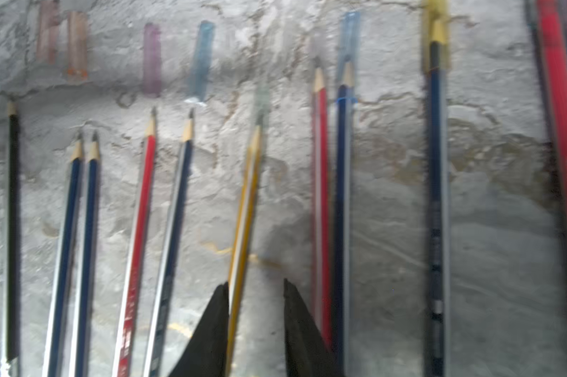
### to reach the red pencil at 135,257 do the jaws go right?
nope

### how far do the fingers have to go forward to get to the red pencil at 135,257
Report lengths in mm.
35 millimetres

